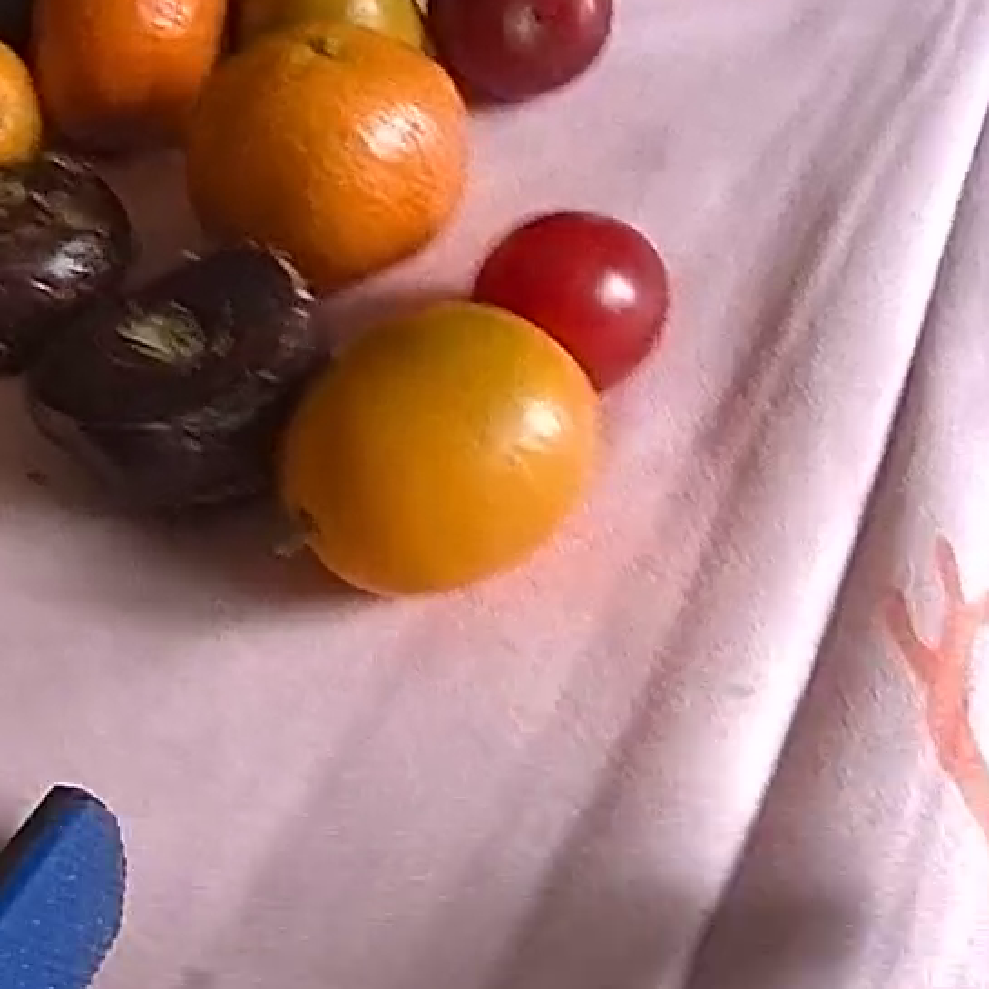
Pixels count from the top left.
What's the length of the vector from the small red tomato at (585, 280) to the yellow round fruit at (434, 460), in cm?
4.2 centimeters
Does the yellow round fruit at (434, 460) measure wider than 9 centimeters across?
No
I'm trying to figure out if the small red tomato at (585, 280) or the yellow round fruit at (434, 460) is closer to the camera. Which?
The yellow round fruit
